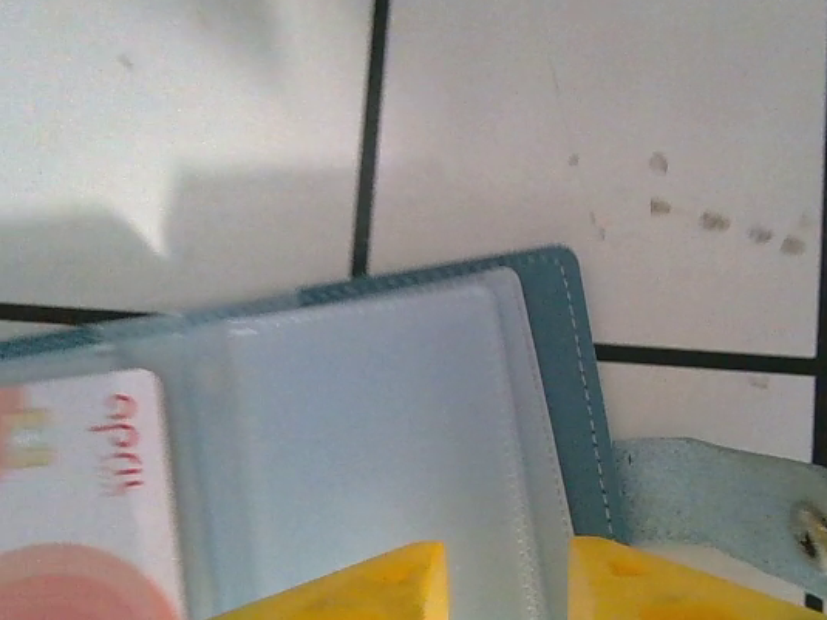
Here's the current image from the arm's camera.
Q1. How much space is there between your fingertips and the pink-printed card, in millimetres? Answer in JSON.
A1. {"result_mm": 86}

